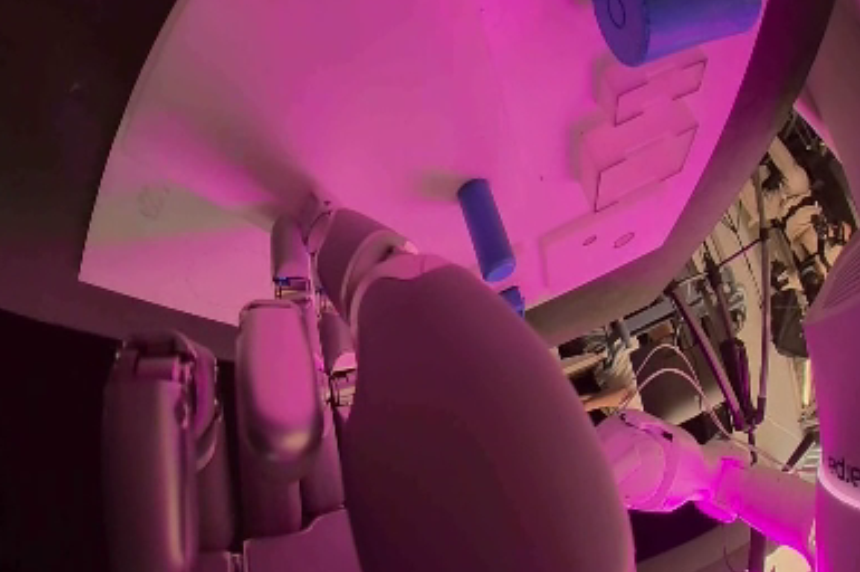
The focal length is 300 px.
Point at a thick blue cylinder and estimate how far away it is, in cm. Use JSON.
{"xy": [494, 258], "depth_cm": 12.0}
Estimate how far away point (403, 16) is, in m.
0.07
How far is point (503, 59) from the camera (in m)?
0.09
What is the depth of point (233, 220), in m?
0.13
